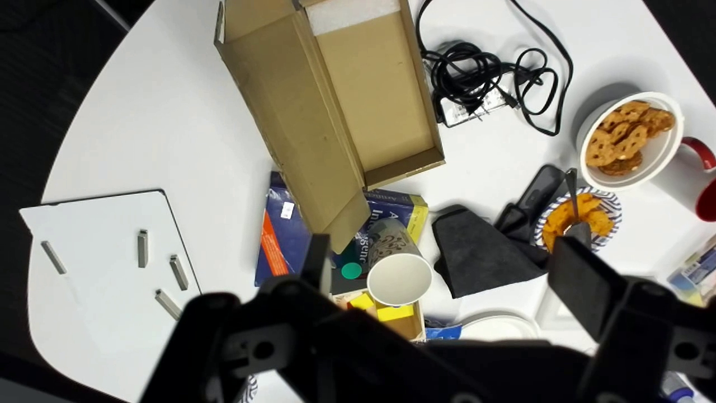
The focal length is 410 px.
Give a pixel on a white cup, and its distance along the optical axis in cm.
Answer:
(399, 283), 54.8 cm

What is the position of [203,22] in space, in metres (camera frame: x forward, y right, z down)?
(0.507, -0.194, -0.222)

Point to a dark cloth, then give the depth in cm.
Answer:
(481, 252), 67.1 cm

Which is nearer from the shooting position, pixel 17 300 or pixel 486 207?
pixel 486 207

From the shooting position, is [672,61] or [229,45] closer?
[229,45]

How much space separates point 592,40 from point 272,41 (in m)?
0.438

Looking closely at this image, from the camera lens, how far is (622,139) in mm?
622

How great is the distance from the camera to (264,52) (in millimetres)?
426

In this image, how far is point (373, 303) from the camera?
0.660 m

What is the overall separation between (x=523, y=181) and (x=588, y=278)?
0.572 metres

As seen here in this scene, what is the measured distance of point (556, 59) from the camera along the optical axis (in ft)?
1.880

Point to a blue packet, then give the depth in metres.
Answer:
(281, 236), 0.611 metres

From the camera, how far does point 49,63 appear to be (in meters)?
1.235

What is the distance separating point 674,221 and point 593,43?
396mm

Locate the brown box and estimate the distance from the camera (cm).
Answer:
(325, 102), 52.3 cm

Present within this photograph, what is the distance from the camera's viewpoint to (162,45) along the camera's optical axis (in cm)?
51.4

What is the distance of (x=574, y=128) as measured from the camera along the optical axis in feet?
2.077

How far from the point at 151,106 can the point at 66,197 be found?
0.197 metres

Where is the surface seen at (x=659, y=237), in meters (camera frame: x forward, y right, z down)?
(0.761, 0.554, 0.064)

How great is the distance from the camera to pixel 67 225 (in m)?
0.612

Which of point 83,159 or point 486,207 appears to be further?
point 486,207
